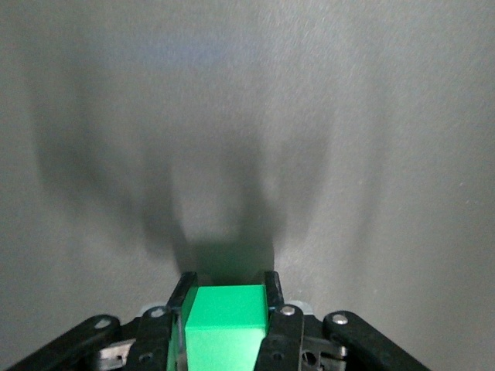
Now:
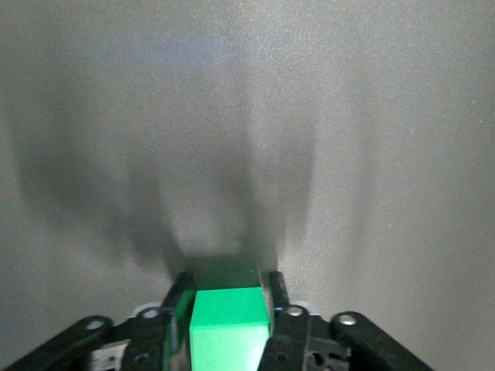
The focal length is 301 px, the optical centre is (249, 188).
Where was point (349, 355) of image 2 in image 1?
on the gripper
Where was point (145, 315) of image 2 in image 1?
on the gripper
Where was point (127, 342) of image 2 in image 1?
on the gripper
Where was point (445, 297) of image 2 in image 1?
[426, 358]
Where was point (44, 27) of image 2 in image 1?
[64, 111]
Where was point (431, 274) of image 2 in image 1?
[414, 337]
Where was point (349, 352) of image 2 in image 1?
on the gripper
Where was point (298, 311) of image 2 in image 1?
on the gripper
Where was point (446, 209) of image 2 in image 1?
[430, 280]
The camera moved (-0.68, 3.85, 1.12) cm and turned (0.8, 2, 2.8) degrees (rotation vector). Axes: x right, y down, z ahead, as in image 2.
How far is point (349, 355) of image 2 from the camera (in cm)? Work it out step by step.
Same point in image 1: it moves with the camera, so can't triangulate
Estimated depth ~ 10.1 cm
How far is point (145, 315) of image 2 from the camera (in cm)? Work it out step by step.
Same point in image 1: it moves with the camera, so can't triangulate
Estimated depth ~ 11.6 cm
